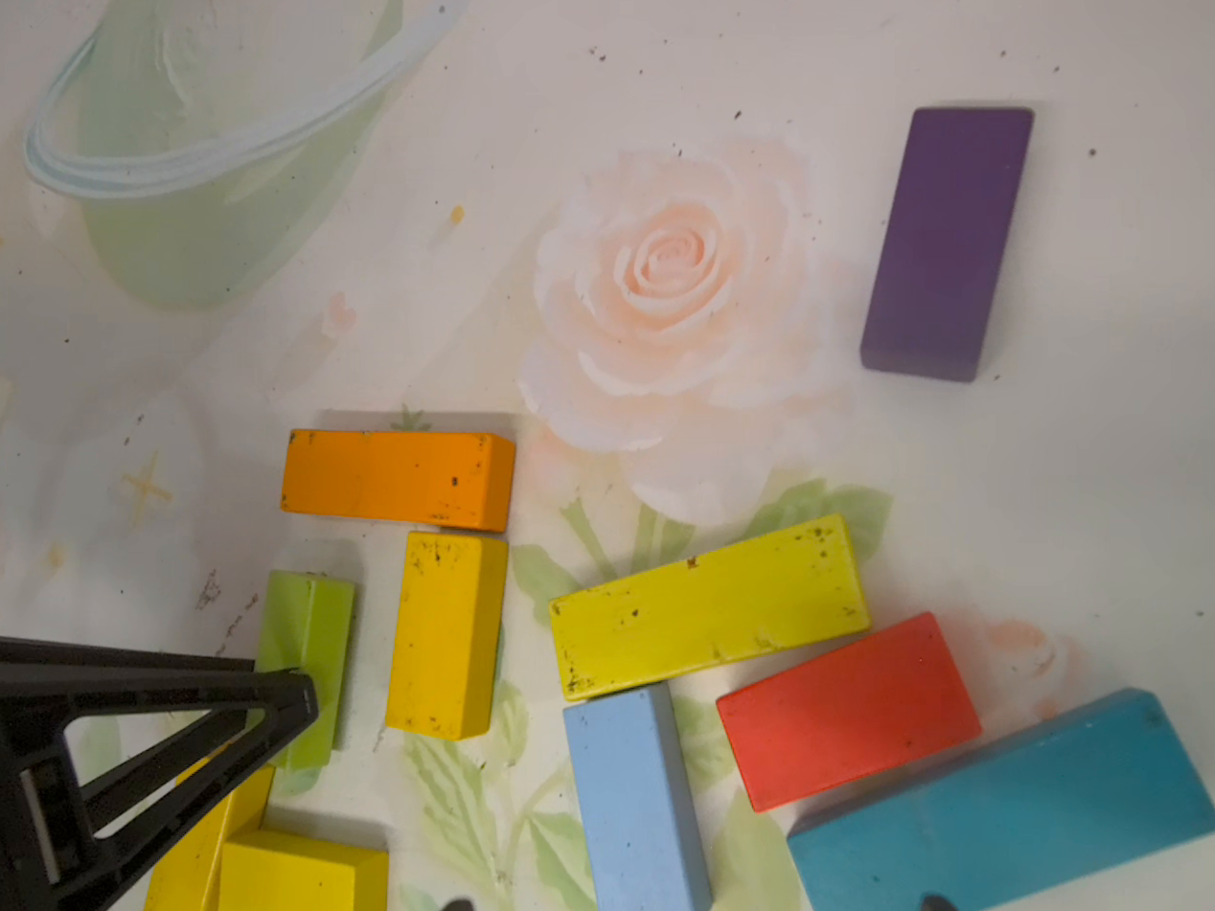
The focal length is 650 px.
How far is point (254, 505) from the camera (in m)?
0.253
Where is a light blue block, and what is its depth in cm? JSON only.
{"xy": [635, 808], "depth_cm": 17.7}
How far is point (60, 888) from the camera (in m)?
0.158
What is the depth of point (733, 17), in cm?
19.9
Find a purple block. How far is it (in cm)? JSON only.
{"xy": [947, 243], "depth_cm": 16.1}
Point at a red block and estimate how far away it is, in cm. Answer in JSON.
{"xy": [844, 711], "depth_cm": 16.1}
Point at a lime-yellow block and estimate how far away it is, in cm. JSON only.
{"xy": [708, 603], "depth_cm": 17.5}
